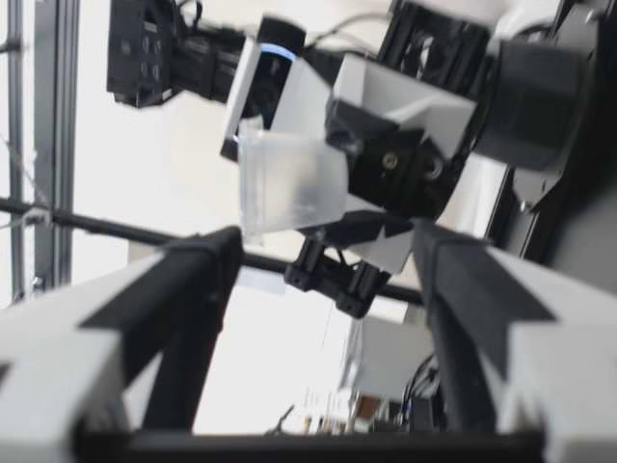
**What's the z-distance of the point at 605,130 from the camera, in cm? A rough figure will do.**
approximately 52 cm

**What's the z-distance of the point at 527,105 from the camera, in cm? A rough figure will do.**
approximately 54 cm

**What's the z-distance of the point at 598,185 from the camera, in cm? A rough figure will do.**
approximately 52 cm

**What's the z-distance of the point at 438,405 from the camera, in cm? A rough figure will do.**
approximately 90 cm

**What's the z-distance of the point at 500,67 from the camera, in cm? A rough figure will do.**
approximately 55 cm

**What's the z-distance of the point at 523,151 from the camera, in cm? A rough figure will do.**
approximately 57 cm

